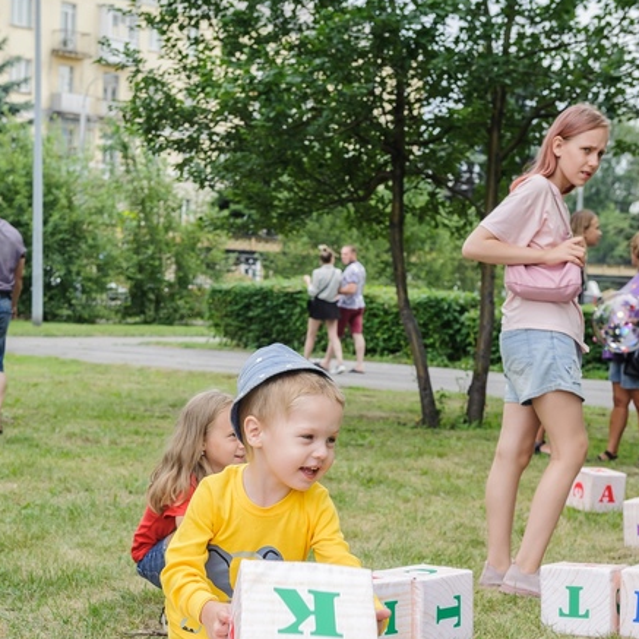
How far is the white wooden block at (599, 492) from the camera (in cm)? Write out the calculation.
Endpoints: (568, 493), (625, 493)
Real size: about 33.3 cm
Size in pixels = 625 - 568 = 57 px
Focal length: about 1300 px
Distance from the camera = focal length * real size / size in pixels = 1300 * 33.3 / 57 = 759.5 cm
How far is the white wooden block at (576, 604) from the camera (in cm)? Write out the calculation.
Endpoints: (540, 599), (619, 599)
Real size: about 29.6 cm
Size in pixels = 619 - 540 = 79 px
Distance from the camera = focal length * real size / size in pixels = 1300 * 29.6 / 79 = 487.1 cm
